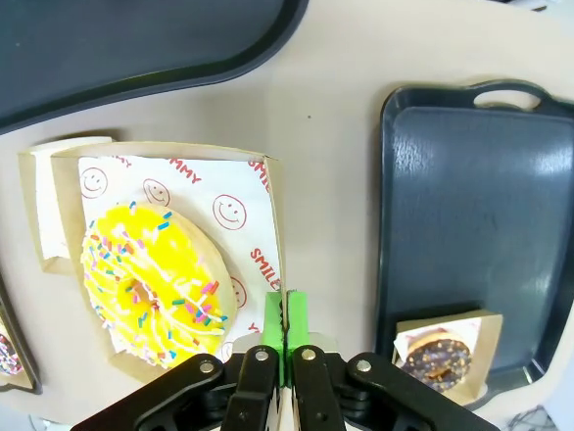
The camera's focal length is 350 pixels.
(1) Tell me the depth offset from the point at (468, 13) to the point at (515, 285). In centimetres, please.
Solution: 8.4 centimetres
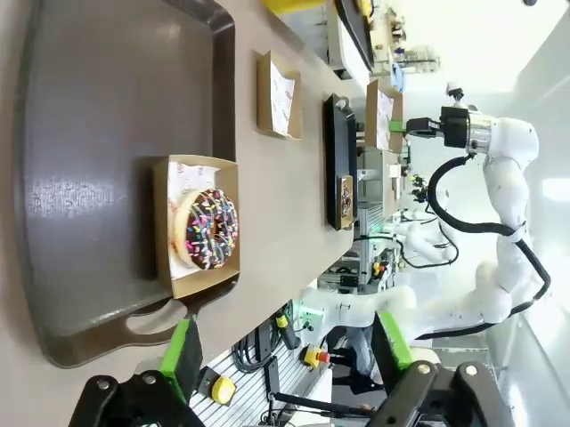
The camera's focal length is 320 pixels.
(2) Tell me the depth offset from the point at (88, 94) to the sprinkled chocolate donut @ (211, 229). In centimetres, please.
Solution: 11.2 centimetres
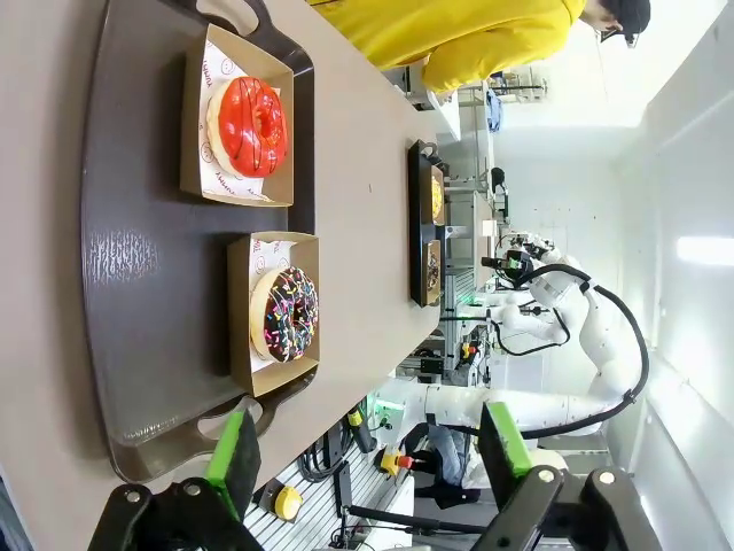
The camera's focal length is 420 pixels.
(3) Tell me the depth offset from the sprinkled chocolate donut @ (290, 313) to the point at (665, 281). In centimetres, please.
Solution: 281.9 centimetres
